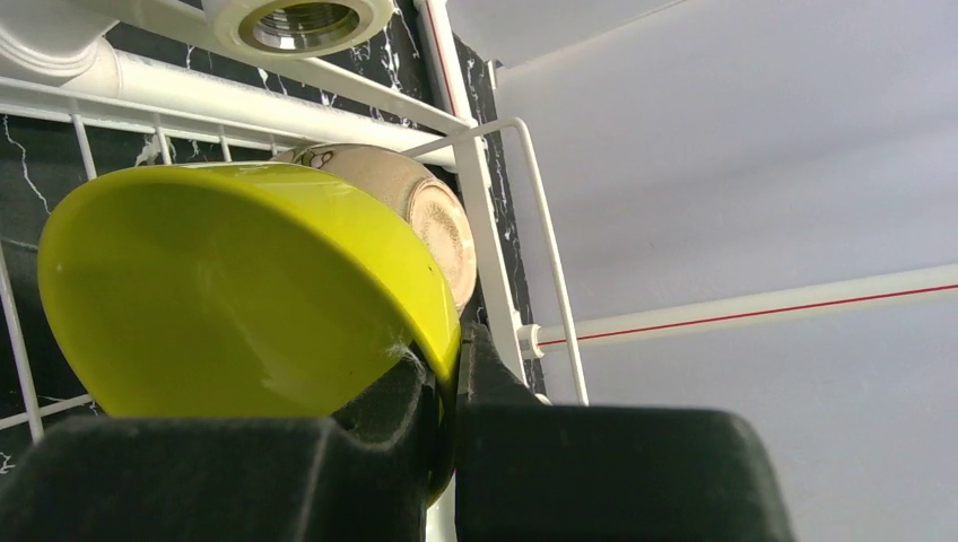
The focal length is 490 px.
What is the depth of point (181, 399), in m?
0.153
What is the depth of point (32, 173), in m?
0.174
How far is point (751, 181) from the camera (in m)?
0.573
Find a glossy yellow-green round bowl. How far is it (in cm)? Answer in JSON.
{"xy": [244, 288], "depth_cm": 15.5}
